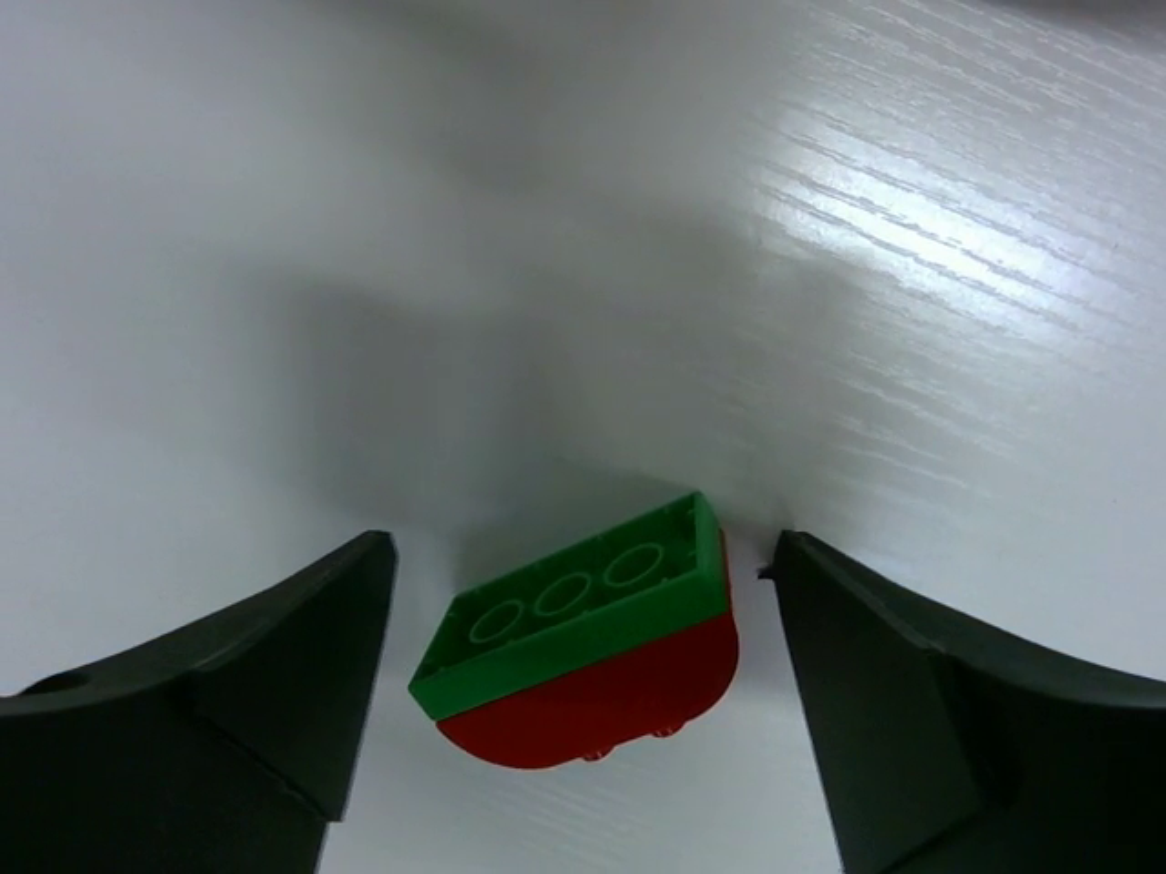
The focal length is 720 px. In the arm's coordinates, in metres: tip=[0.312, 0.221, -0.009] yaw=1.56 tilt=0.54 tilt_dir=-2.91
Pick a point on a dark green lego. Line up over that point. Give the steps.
Dark green lego: pixel (574, 610)
Going straight down, the gripper lands at: (582, 549)
Offset right in the image ~ 0.001 m
Offset up in the image ~ -0.002 m
Image right, in the arm's axes = (cos(yaw), sin(yaw)) = (cos(1.56), sin(1.56)) = (0.011, 1.000)
Image up, in the arm's axes = (-sin(yaw), cos(yaw)) = (-1.000, 0.011)
Move = offset right * image right + offset up * image up = 0.001 * (0.011, 1.000) + (-0.002) * (-1.000, 0.011) = (0.002, 0.001) m
Target = tip + move = (0.312, 0.221) + (0.002, 0.001) = (0.314, 0.222) m
Distance to move = sqrt(0.002**2 + 0.001**2) = 0.002 m
Lined up before moving (within 0.02 m)? 0.002 < 0.02, so yes
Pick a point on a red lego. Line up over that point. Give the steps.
Red lego: pixel (602, 701)
Going straight down, the gripper lands at: (582, 549)
Offset right in the image ~ 0.007 m
Offset up in the image ~ -0.018 m
Image right, in the arm's axes = (cos(yaw), sin(yaw)) = (cos(1.56), sin(1.56)) = (0.011, 1.000)
Image up, in the arm's axes = (-sin(yaw), cos(yaw)) = (-1.000, 0.011)
Move = offset right * image right + offset up * image up = 0.007 * (0.011, 1.000) + (-0.018) * (-1.000, 0.011) = (0.018, 0.007) m
Target = tip + move = (0.312, 0.221) + (0.018, 0.007) = (0.330, 0.228) m
Distance to move = sqrt(0.018**2 + 0.007**2) = 0.019 m
Lined up before moving (within 0.02 m)? 0.019 < 0.02, so yes
